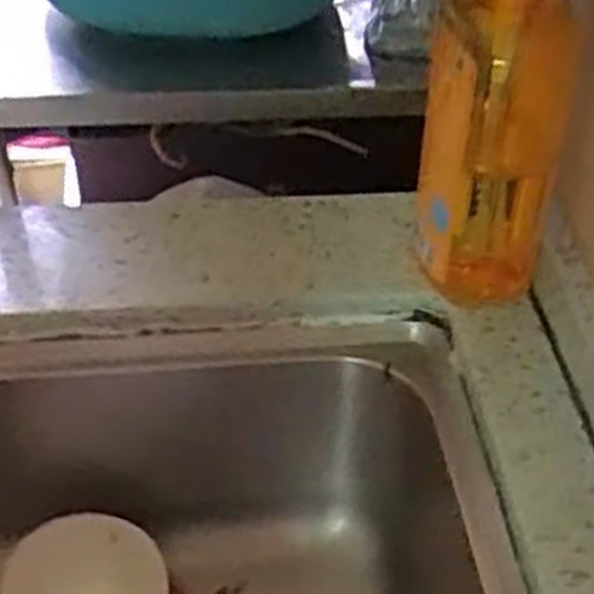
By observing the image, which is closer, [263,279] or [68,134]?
[263,279]

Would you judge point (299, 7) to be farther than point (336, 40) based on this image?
No

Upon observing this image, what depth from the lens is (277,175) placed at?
2.663 feet

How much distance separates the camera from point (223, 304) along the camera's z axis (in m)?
0.631

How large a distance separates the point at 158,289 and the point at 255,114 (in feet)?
0.646

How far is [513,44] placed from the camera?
544 mm

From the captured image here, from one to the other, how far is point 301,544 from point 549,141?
34.5 cm

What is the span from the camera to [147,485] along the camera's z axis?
0.744 m

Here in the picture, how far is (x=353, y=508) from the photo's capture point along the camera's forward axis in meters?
0.752

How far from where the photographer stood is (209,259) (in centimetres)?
66.0

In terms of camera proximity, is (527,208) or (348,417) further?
(348,417)

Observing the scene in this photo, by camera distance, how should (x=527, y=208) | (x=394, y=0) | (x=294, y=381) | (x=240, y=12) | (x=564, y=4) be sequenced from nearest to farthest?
(x=564, y=4), (x=527, y=208), (x=294, y=381), (x=240, y=12), (x=394, y=0)

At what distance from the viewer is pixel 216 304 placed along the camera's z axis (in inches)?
24.78

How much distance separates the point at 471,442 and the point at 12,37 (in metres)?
0.810

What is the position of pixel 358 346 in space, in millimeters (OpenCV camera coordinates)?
(41, 33, 641)

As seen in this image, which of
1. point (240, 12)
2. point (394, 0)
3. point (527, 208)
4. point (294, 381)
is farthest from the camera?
point (394, 0)

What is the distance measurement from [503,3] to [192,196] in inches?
11.33

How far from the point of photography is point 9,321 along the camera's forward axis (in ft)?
2.048

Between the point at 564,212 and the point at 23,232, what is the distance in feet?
1.215

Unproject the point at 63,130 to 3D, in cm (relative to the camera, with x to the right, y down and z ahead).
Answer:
(-17.8, -12.7, 76.5)

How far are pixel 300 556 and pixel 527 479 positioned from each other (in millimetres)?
246

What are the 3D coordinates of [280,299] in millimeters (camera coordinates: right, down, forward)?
(-11, 2, 642)

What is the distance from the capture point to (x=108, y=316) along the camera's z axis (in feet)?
2.050
